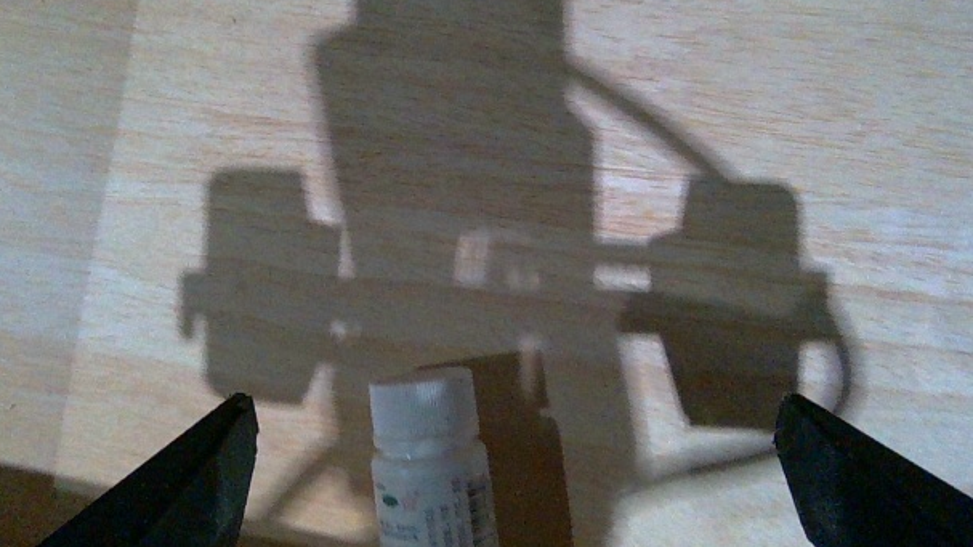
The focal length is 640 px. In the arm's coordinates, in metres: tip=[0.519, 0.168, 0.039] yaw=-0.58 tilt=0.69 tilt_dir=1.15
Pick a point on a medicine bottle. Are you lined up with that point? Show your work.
Medicine bottle: at (430, 499)
Where the gripper would land, going straight down: (521, 401)
Gap right in the image ≈ -0.020 m
Gap up in the image ≈ -0.022 m
Image right, in the arm's axes = (cos(yaw), sin(yaw)) = (cos(-0.58), sin(-0.58)) = (0.836, -0.548)
Image up, in the arm's axes = (-sin(yaw), cos(yaw)) = (0.548, 0.836)
Move = gap right * image right + gap up * image up = -0.020 * (0.836, -0.548) + (-0.022) * (0.548, 0.836) = (-0.029, -0.007) m
New position = tip + move = (0.519, 0.168) + (-0.029, -0.007) = (0.490, 0.161) m
Length of the move = sqrt((-0.029)^2 + (-0.007)^2) = 0.030 m
Lined up (within 0.02 m)? 0.030 >= 0.02, so no
